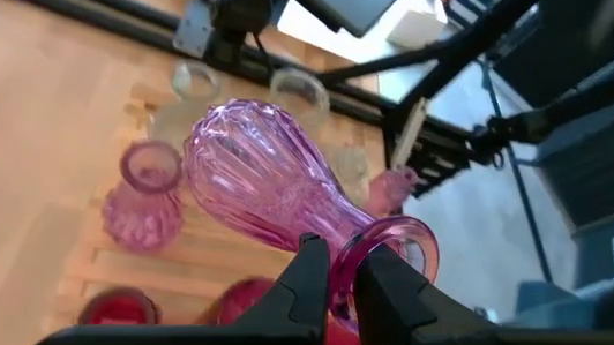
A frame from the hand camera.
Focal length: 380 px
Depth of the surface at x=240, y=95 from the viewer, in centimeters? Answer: approximately 66.0 centimeters
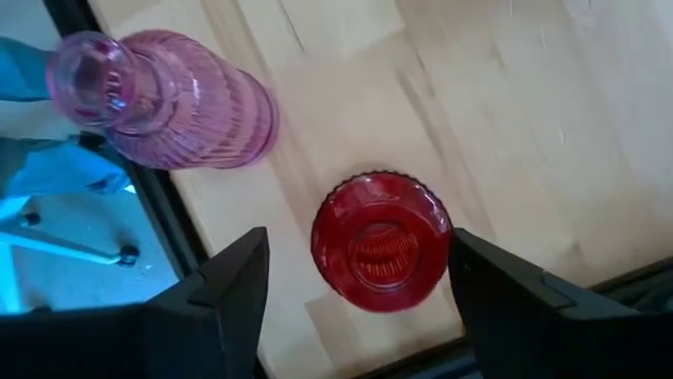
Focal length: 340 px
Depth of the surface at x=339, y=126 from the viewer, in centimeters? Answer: approximately 23.2 centimeters
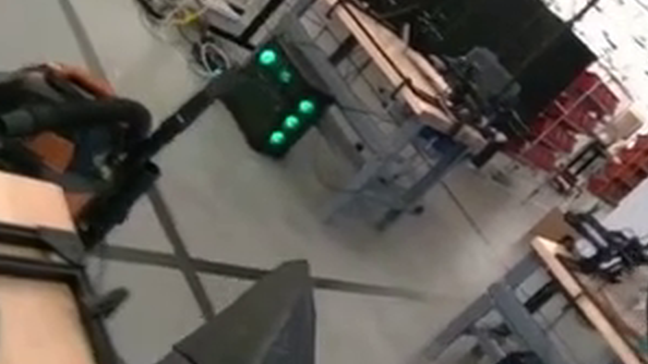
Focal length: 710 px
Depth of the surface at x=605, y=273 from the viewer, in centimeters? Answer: approximately 324.9 centimeters
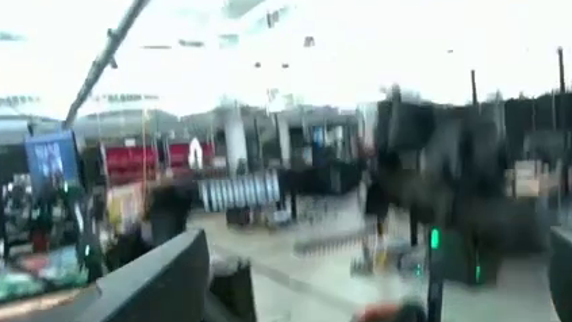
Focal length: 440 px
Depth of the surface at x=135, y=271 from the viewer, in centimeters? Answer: approximately 8.3 centimeters
